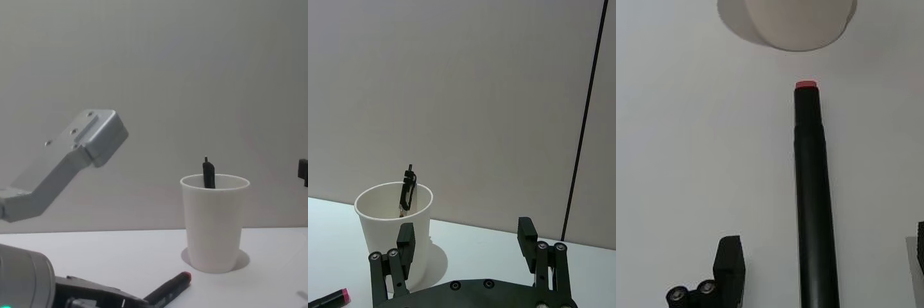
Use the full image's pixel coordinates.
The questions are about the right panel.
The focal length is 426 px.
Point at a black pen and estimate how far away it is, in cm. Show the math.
Location: (815, 207)
Edges: (797, 208), (830, 206)
Size in pixels = sqrt((830 - 797)^2 + (208 - 206)^2) = 33 px
Physical size: about 1.5 cm
Distance = focal length * physical size / size in pixels = 426 * 1.5 / 33 = 19.4 cm
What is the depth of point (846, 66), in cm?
25.5
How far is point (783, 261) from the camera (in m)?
0.187
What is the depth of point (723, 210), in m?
0.200
